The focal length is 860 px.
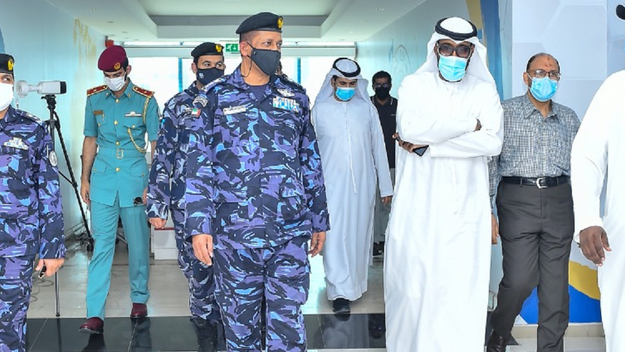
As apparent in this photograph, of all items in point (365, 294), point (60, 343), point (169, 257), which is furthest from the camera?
point (169, 257)

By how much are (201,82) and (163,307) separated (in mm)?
1948

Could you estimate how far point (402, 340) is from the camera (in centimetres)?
396

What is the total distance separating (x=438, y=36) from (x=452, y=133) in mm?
448

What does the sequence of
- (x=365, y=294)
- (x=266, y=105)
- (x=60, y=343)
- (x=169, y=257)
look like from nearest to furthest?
(x=266, y=105)
(x=60, y=343)
(x=365, y=294)
(x=169, y=257)

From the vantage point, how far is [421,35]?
9.81 metres

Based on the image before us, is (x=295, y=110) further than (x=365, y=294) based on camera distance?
No

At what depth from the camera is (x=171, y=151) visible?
500cm

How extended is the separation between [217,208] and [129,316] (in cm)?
281

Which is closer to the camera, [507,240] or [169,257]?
[507,240]

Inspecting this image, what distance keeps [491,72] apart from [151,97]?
236 cm

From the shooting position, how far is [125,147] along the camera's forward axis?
215 inches

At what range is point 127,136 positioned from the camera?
5.45m

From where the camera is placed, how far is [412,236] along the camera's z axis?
3.85 m

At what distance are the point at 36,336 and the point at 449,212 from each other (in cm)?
298

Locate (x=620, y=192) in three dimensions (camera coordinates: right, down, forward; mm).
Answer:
(1119, 60, 3075)

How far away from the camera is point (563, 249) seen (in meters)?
4.32

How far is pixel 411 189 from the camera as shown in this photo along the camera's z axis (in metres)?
3.87

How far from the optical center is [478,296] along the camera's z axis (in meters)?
3.79

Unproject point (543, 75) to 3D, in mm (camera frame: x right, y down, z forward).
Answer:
(1151, -499, 4228)

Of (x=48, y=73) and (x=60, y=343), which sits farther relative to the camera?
(x=48, y=73)

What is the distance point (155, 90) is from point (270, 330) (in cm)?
1367

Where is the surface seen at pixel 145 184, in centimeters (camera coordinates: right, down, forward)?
(-105, 6, 546)
